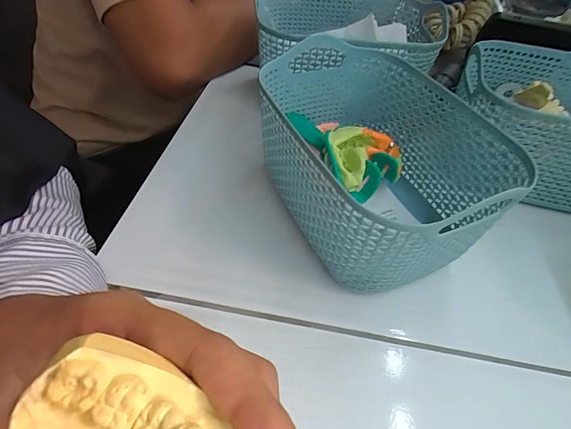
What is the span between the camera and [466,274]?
1.125 feet

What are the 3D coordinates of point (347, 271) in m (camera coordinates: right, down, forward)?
(0.036, 0.033, 0.203)

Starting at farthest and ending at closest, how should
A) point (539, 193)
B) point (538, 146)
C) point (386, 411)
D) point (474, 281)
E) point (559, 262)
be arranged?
point (474, 281)
point (559, 262)
point (539, 193)
point (538, 146)
point (386, 411)

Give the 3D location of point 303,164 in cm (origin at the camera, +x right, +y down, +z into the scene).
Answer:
(1.0, -2.9, 19.9)

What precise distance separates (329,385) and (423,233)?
9.6cm

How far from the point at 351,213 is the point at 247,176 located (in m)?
0.142

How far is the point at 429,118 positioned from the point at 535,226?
0.141 meters

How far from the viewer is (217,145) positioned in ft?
1.040

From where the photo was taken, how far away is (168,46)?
0.354 m

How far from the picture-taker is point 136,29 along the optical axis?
0.348 m

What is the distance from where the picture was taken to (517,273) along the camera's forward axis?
32.1 centimetres

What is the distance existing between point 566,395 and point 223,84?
0.399 meters

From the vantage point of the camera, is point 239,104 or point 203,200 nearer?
point 203,200

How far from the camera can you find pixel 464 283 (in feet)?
1.139

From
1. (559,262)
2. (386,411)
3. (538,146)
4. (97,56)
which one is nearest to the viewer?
(386,411)

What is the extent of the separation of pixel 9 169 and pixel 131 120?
0.430m

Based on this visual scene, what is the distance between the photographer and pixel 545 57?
0.296m

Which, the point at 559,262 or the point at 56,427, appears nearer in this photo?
the point at 56,427

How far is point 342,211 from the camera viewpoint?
0.176 meters

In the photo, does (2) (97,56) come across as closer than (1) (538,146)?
No

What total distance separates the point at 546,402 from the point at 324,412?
0.477 ft

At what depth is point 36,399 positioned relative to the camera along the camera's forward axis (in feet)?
0.238

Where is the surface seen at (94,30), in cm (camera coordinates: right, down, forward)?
(-25.5, -24.6, 46.9)
